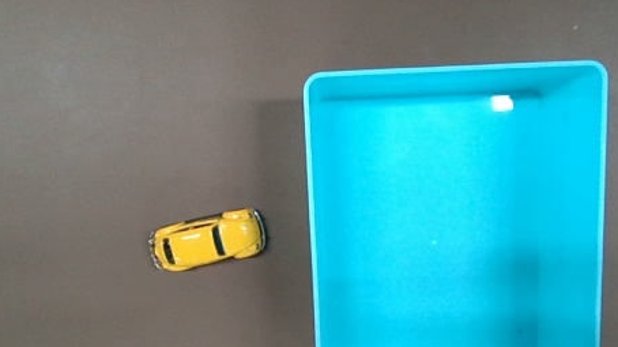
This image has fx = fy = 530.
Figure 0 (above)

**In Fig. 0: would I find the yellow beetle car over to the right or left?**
left

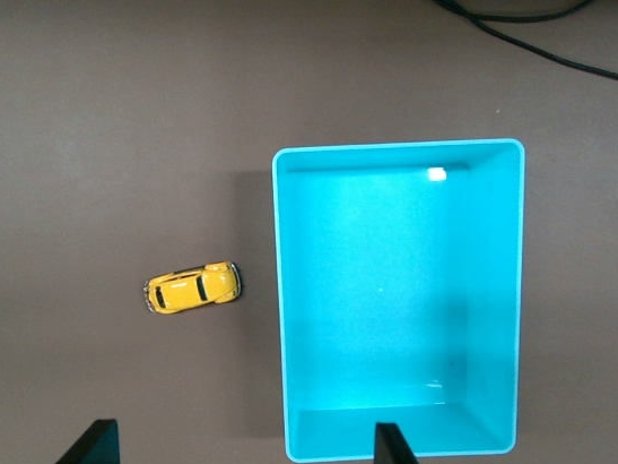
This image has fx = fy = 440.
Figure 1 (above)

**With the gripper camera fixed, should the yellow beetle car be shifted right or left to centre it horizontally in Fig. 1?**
right

